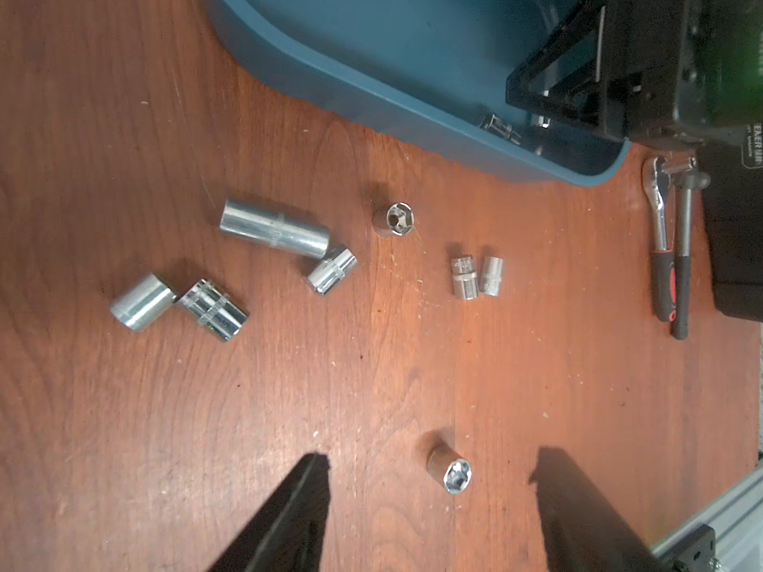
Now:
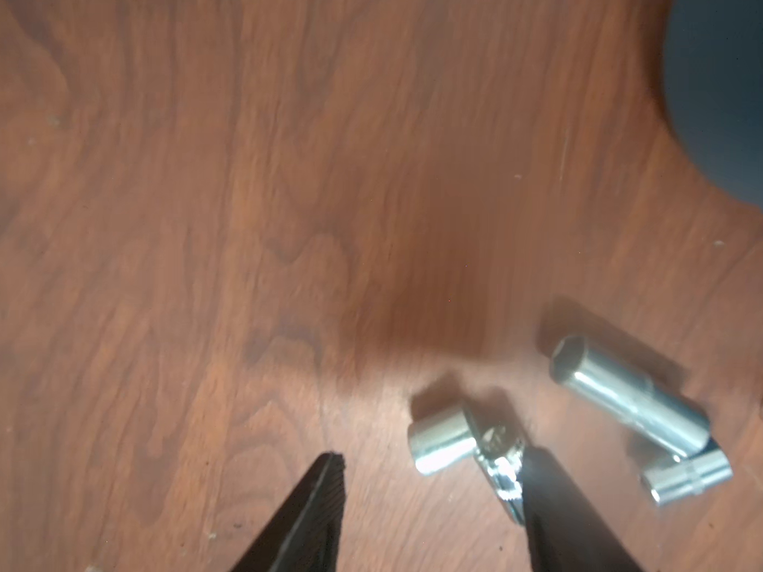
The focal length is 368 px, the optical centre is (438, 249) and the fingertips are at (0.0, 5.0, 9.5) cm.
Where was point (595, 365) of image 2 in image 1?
[234, 208]
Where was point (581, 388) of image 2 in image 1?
[230, 228]
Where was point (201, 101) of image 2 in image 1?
out of view
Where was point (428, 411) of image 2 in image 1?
[124, 289]
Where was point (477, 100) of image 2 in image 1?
[89, 53]
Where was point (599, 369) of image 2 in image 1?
[237, 210]
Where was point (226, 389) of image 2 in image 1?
out of view
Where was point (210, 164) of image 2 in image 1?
out of view
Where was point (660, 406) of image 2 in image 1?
[291, 227]
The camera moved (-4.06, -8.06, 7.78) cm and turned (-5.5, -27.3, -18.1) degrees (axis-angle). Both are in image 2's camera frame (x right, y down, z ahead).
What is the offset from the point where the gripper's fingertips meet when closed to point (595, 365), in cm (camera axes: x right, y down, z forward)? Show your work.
In image 1: (234, 208)
Lens distortion: small
Corrected for the turn = (234, 208) rotated by (5.5, 27.3, 18.1) degrees = (448, 149)
Parallax in y = 149 - 365 = -216 px
Pixels from centre = 149 - 249 = -100 px
Depth = (focal length * move down - pixels from centre * move ahead) / parallax = (368 * (-8.06) - (-100) * 7.78) / (-216) = (-2966.08 - (-778)) / (-216) = -2188.08 / (-216) = 10.1 cm
Right of the camera ~ 4.3 cm
Down from the camera ~ 3.0 cm
Offset = (right, down, depth) - fingertips = (4.3, 3.0, 10.1) - (0.0, 5.0, 9.5) = (4.3, -2.0, 0.6) cm
Between the fingers? maybe
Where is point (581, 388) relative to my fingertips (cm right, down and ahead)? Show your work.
In image 1: (230, 228)
Lens distortion: small
Corrected for the turn = (230, 228) rotated by (5.5, 27.3, 18.1) degrees = (440, 166)
Parallax in y = 166 - 388 = -222 px
Pixels from centre = 166 - 249 = -83 px
Depth = (focal length * move down - pixels from centre * move ahead) / parallax = (368 * (-8.06) - (-83) * 7.78) / (-222) = (-2966.08 - (-645.74)) / (-222) = -2320.34 / (-222) = 10.5 cm
Right of the camera ~ 4.1 cm
Down from the camera ~ 3.7 cm
Offset = (right, down, depth) - fingertips = (4.1, 3.7, 10.5) - (0.0, 5.0, 9.5) = (4.1, -1.3, 1.0) cm
Between the fingers? maybe
